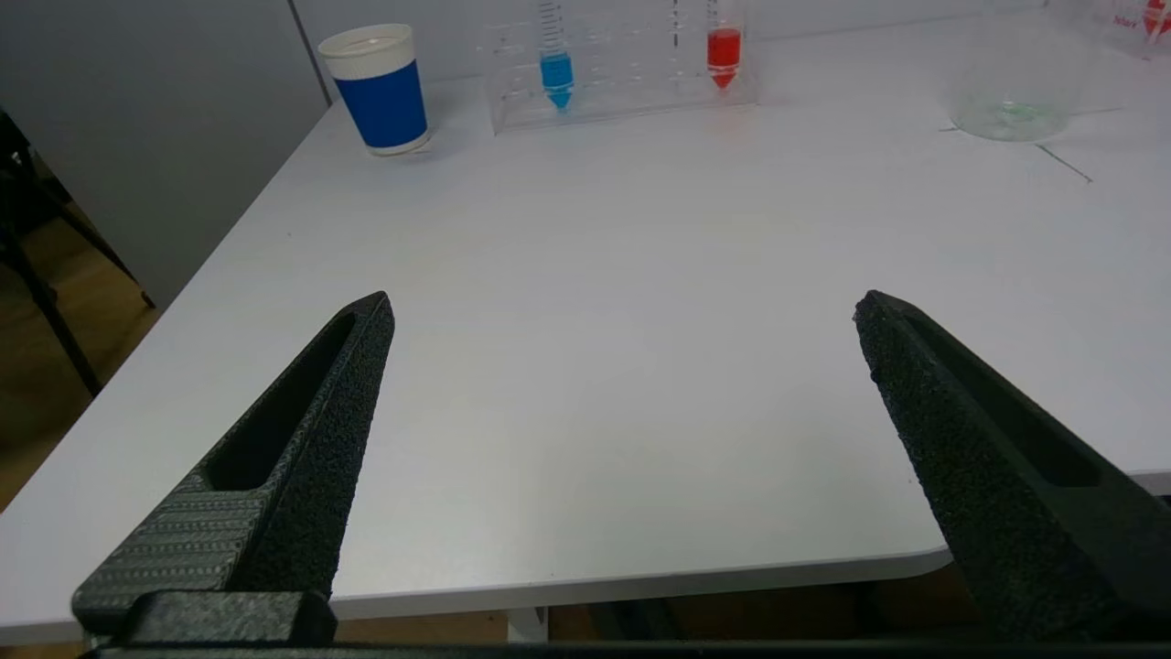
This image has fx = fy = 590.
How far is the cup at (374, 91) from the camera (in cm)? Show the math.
Physical size ≈ 6.7 cm
Opposite edges: (342, 96), (420, 84)
Apparent size = √((420 − 342)² + (96 − 84)²) = 79 px
Depth = focal length × physical size ÷ apparent size = 590 × 6.7 ÷ 79 = 50.0 cm
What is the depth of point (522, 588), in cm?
21.8
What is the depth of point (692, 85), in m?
0.53
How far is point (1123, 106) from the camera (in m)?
0.44
